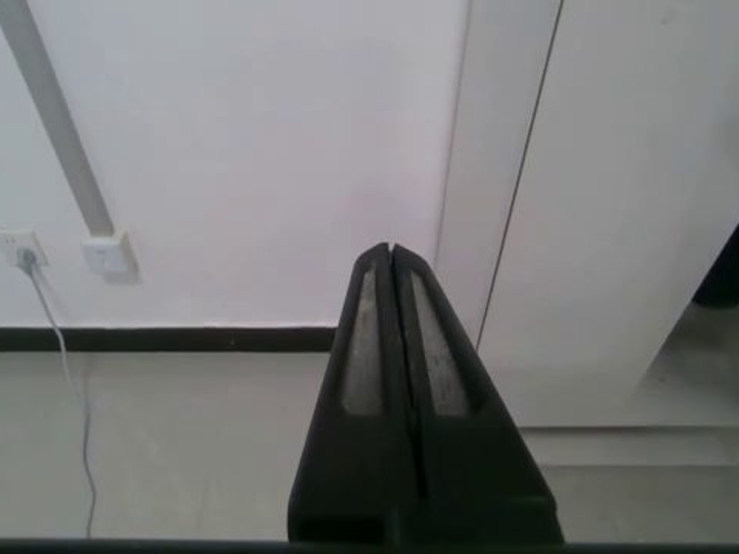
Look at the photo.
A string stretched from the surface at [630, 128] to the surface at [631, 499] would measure 0.659 m.
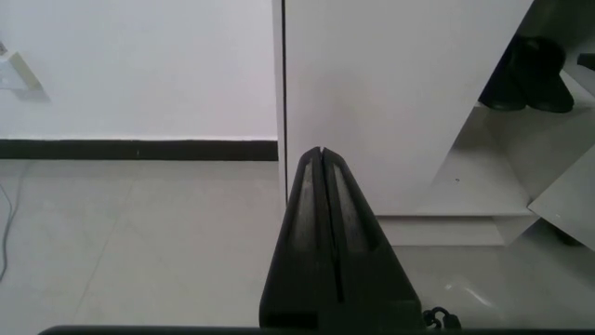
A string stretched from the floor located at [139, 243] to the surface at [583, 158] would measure 0.796 m.
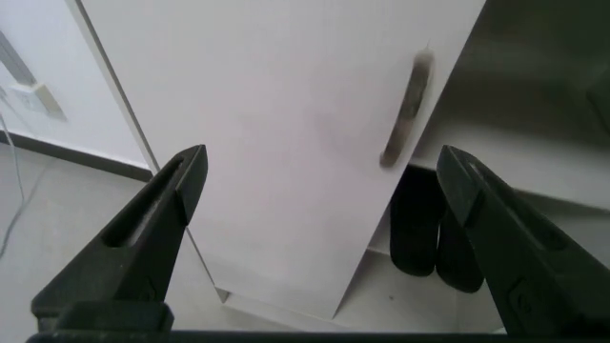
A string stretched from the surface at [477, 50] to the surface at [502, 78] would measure 0.045 m.
